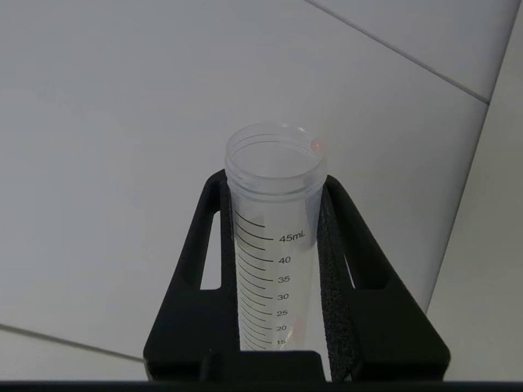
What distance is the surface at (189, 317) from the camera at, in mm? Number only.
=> 72
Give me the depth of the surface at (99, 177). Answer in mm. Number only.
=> 294
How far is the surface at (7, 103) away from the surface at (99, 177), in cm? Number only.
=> 9.0
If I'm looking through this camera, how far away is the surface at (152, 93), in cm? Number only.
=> 30.3
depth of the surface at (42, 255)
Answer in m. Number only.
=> 0.284
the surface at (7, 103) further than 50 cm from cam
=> No.
